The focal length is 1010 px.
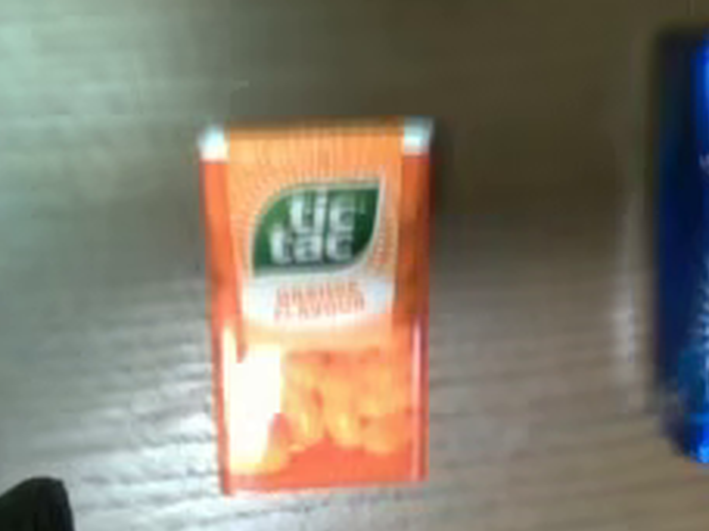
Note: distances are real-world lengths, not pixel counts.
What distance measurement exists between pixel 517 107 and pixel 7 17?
0.293 feet

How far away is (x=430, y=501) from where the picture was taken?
0.196 meters

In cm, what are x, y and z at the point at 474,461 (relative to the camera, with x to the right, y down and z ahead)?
(2.3, 3.7, 19.6)

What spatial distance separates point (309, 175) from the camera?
161 millimetres

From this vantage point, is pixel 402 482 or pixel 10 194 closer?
pixel 10 194

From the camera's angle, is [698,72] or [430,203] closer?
[698,72]

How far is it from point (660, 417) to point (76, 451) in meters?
0.110

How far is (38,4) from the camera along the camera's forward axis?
0.167 meters

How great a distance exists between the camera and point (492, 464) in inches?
7.72

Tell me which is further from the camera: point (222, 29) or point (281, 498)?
point (281, 498)

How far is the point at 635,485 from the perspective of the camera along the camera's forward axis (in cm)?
20.1

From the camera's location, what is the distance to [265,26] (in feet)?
0.566

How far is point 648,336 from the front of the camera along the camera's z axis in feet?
0.637

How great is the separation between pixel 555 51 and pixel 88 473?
0.372ft

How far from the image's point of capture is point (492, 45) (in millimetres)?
178

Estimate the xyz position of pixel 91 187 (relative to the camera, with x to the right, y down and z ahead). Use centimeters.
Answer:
(-4.5, -1.4, 17.6)

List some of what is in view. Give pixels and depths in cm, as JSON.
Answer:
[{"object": "orange box", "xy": [315, 308], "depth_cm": 16.7}]
